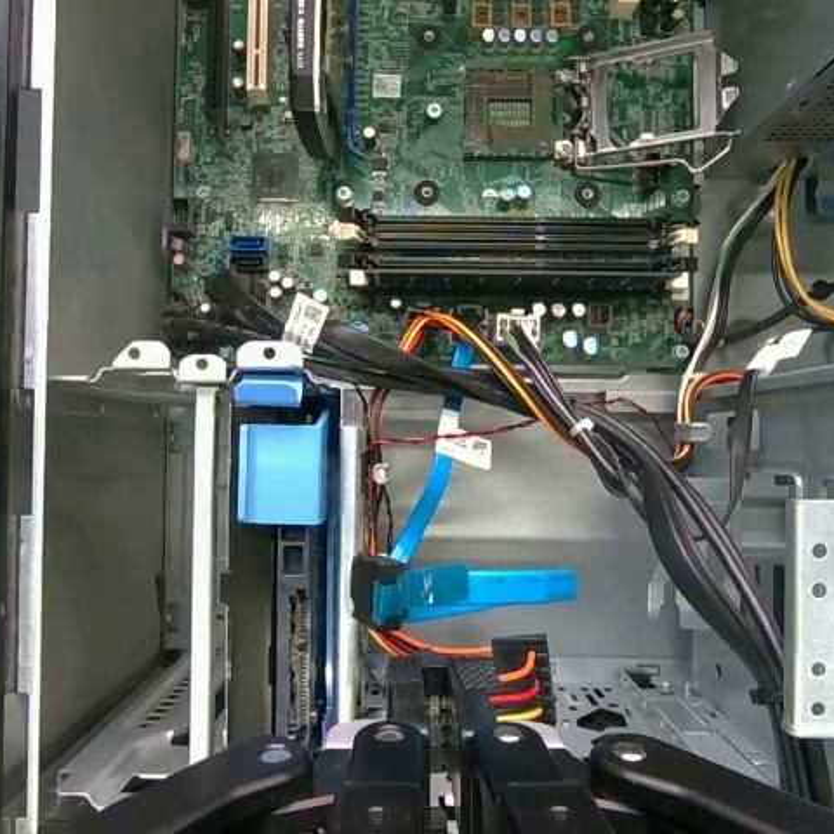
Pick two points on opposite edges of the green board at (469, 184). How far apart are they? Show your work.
Real size ≈ 24.3 cm
Opposite edges: (176, 184), (692, 184)
Size in pixels = 692 - 176 = 516 px
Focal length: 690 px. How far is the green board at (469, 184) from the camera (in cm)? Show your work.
Distance = focal length * real size / size in pixels = 690 * 24.3 / 516 = 32.5 cm
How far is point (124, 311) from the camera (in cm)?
26.7
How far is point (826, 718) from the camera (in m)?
0.174
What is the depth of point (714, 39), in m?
0.302
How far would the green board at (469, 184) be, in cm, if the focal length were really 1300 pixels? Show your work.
Distance = focal length * real size / size in pixels = 1300 * 24.3 / 516 = 61.2 cm
